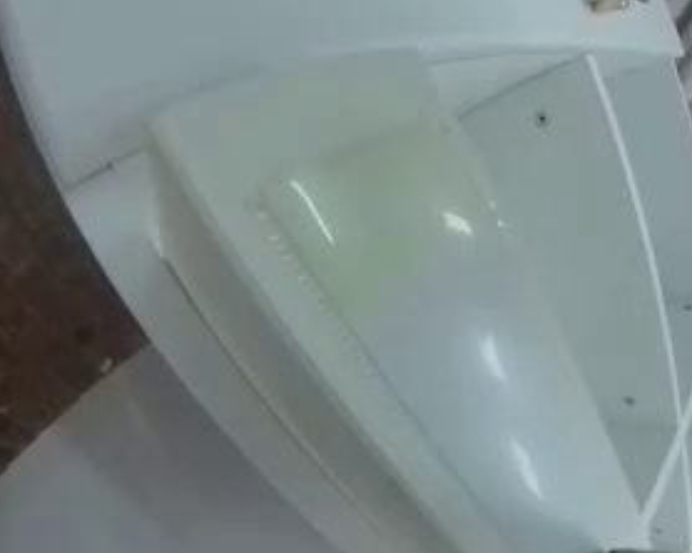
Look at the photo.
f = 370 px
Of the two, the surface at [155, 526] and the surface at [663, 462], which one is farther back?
surface at [155, 526]

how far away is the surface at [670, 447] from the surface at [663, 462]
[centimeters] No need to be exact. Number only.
2

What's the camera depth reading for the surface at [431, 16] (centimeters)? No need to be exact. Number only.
14

